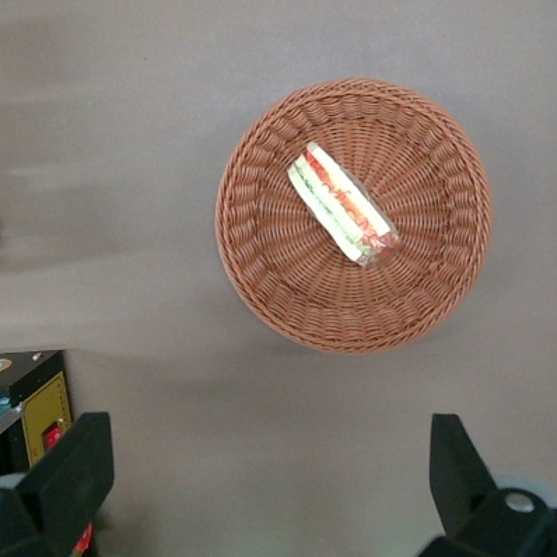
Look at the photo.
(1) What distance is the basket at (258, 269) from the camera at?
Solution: approx. 61.8 cm
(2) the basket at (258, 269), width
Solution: approx. 29.0 cm
